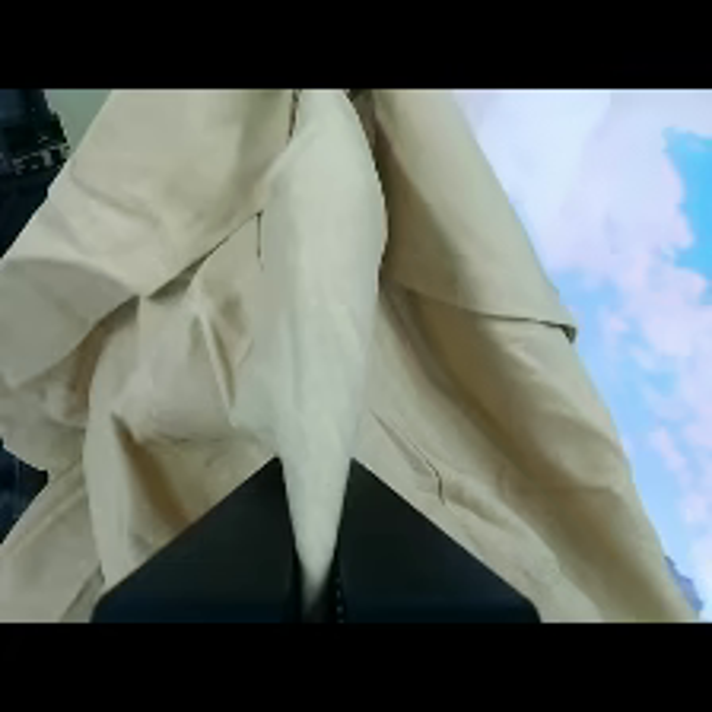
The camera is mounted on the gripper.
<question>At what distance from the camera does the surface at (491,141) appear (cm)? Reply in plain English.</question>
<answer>Approximately 69.0 centimeters.</answer>
